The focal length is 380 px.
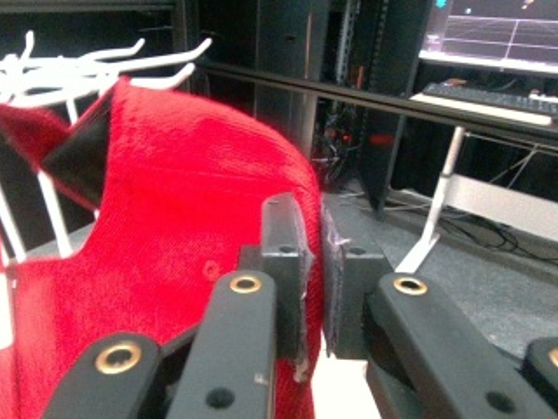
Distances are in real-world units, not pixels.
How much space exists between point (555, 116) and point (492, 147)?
676 mm

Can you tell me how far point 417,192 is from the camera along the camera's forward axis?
86.98 inches

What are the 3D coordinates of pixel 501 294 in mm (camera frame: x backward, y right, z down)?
(-1581, 916, 349)

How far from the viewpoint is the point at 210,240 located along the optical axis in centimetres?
13.9

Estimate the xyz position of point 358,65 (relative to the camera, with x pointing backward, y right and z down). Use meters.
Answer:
(-2.028, 0.422, -0.767)

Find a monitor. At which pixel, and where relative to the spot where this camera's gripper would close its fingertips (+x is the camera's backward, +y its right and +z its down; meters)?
(536, 34), offset (-1.152, 0.842, -0.584)

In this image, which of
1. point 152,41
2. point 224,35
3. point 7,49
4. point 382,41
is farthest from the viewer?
point 382,41

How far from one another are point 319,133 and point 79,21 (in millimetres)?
1174

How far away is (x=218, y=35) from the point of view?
1583mm

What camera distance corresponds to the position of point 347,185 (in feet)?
7.492

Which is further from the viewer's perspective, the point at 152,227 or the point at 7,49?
the point at 7,49

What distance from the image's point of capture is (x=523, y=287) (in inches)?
64.03

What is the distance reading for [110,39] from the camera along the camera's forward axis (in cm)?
126.6

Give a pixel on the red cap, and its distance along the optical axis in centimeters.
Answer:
[161,236], 13.8 centimeters

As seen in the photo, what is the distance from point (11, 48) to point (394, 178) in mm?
1899

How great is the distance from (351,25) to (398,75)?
568 mm

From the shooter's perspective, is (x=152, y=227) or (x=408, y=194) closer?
(x=152, y=227)

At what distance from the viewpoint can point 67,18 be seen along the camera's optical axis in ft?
3.670

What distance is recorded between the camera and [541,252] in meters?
1.850
